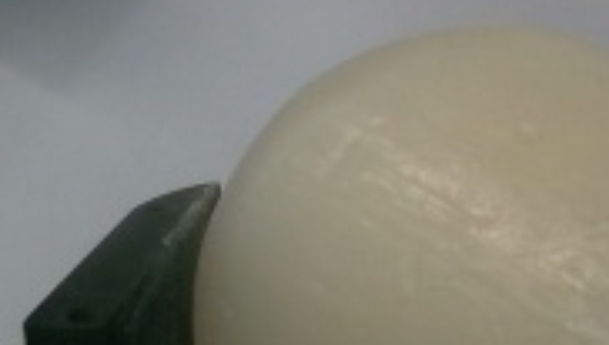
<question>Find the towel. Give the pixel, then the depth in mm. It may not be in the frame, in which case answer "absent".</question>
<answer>absent</answer>
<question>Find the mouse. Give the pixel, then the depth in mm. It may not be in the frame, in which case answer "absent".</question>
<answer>absent</answer>
<question>Point to the cream ball, then give the depth in mm. It may not be in the frame, in which case answer "absent".</question>
<answer>(486, 309), 71 mm</answer>
